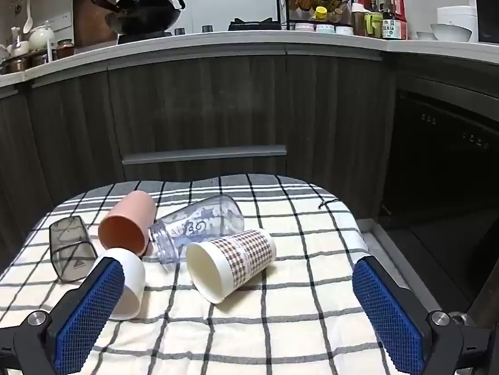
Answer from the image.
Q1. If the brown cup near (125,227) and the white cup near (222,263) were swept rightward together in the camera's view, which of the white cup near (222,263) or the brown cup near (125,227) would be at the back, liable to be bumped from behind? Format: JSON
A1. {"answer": "the brown cup"}

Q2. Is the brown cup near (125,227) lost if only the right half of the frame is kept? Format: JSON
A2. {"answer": "yes"}

